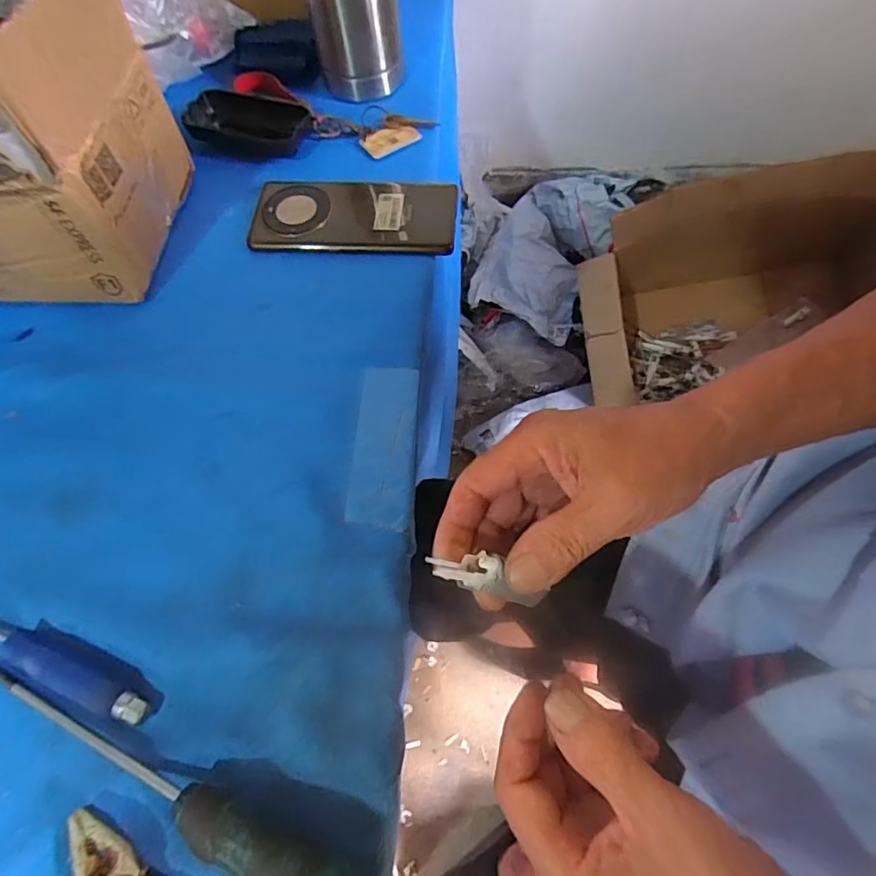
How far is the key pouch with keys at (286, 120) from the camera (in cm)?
48.5
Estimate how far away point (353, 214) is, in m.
0.432
